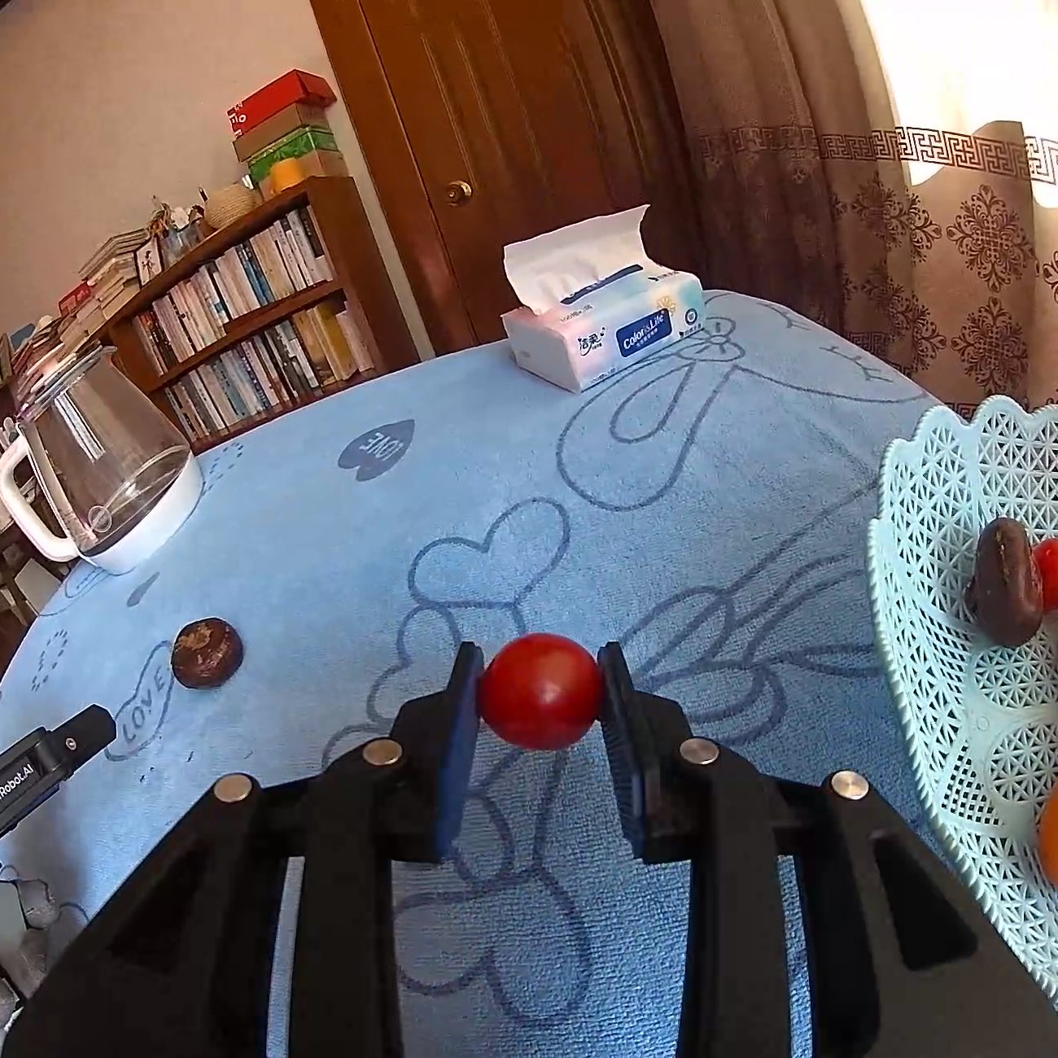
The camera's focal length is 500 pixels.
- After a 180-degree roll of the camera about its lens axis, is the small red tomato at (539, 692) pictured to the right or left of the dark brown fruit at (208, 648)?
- Left.
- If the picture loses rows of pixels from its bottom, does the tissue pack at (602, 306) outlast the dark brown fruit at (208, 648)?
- Yes.
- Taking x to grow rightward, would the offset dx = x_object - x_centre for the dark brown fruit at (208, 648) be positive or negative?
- Negative.
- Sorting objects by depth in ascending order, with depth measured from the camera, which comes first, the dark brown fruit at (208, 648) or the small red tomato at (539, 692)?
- The small red tomato.
